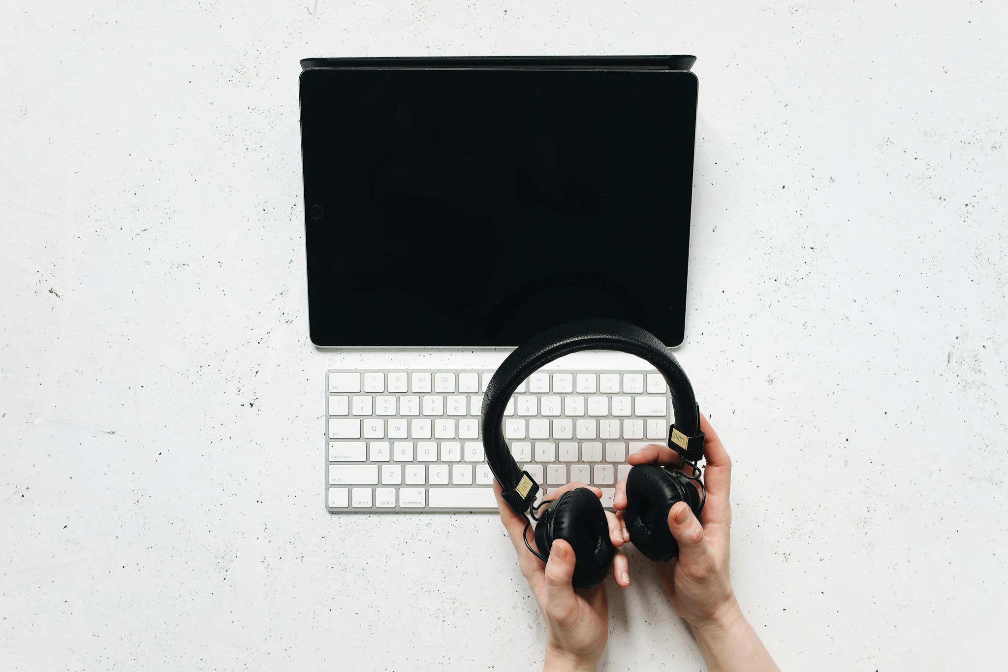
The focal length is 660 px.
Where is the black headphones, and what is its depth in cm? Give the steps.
Location: (641, 479)
Opposite edges: (567, 323), (607, 573)
Apparent size = √((607 - 567)² + (573 - 323)²) = 253 px
Actual size ≈ 17.5 cm
Depth = focal length · actual size / apparent size = 660 · 17.5 / 253 = 45.7 cm
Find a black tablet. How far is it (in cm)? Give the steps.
Location: (494, 203)
Opposite edges: (306, 211), (690, 190)
Apparent size = √((690 - 306)² + (211 - 190)²) = 385 px
Actual size ≈ 31.3 cm
Depth = focal length · actual size / apparent size = 660 · 31.3 / 385 = 53.7 cm
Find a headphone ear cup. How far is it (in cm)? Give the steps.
Location: (653, 510)
Opposite edges: (652, 464), (655, 561)
Apparent size = √((655 - 652)² + (561 - 464)²) = 97 px
Actual size ≈ 7.1 cm
Depth = focal length · actual size / apparent size = 660 · 7.1 / 97 = 48.3 cm
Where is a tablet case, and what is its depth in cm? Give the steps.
Location: (506, 63)
Opposite edges: (303, 63), (694, 60)
Apparent size = √((694 - 303)² + (63 - 60)²) = 391 px
Actual size ≈ 30.7 cm
Depth = focal length · actual size / apparent size = 660 · 30.7 / 391 = 51.8 cm
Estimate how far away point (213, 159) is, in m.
0.556
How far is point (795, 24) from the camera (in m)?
0.551
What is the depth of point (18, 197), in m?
0.559
